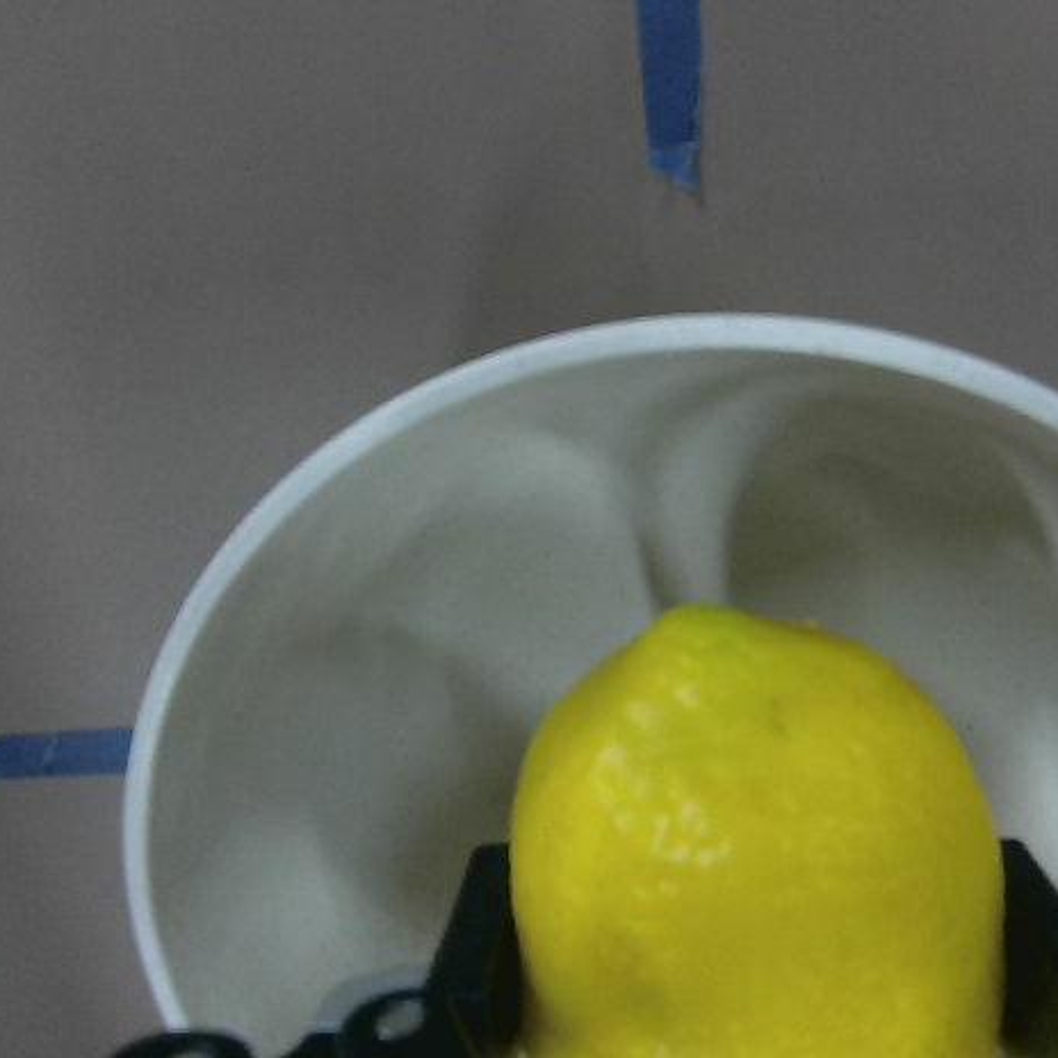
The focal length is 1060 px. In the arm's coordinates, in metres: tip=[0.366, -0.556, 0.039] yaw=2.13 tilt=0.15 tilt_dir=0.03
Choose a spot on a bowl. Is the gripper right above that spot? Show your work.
Bowl: pixel (368, 657)
Where the gripper would land: (747, 895)
Error right in the image ≈ -0.066 m
Error up in the image ≈ 0.028 m
Image right, in the arm's axes = (cos(yaw), sin(yaw)) = (cos(2.13), sin(2.13)) = (-0.531, 0.848)
Image up, in the arm's axes = (-sin(yaw), cos(yaw)) = (-0.848, -0.531)
Move = error right × image right + error up × image up = -0.066 × (-0.531, 0.848) + 0.028 × (-0.848, -0.531) = (0.011, -0.071) m
Target = tip + move = (0.366, -0.556) + (0.011, -0.071) = (0.377, -0.627) m
Length of the move = √(0.011² + (-0.071)²) = 0.072 m
Lined up (within 0.02 m)? 0.072 ≥ 0.02, so no
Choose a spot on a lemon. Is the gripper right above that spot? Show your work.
Lemon: pixel (758, 869)
Where the gripper would land: (747, 895)
Error right in the image ≈ 0.002 m
Error up in the image ≈ 0.022 m
Image right, in the arm's axes = (cos(yaw), sin(yaw)) = (cos(2.13), sin(2.13)) = (-0.531, 0.848)
Image up, in the arm's axes = (-sin(yaw), cos(yaw)) = (-0.848, -0.531)
Move = error right × image right + error up × image up = 0.002 × (-0.531, 0.848) + 0.022 × (-0.848, -0.531) = (-0.020, -0.010) m
Target = tip + move = (0.366, -0.556) + (-0.020, -0.010) = (0.346, -0.566) m
Length of the move = √((-0.020)² + (-0.010)²) = 0.022 m
Lined up (within 0.02 m)? 0.022 ≥ 0.02, so no
